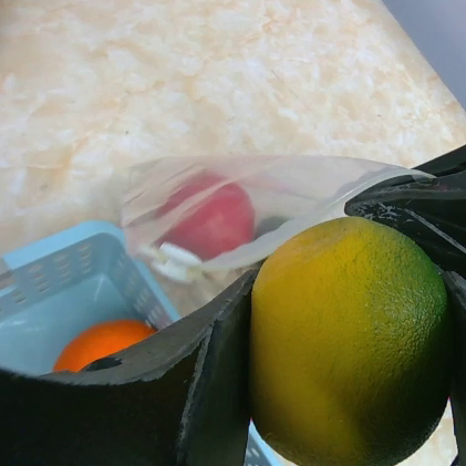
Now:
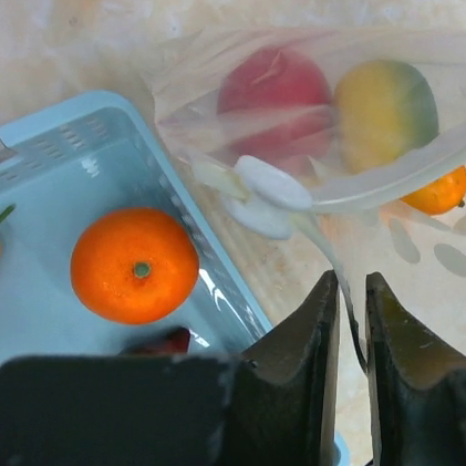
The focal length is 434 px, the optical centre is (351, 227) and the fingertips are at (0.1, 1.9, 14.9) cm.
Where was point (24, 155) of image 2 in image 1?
[18, 283]
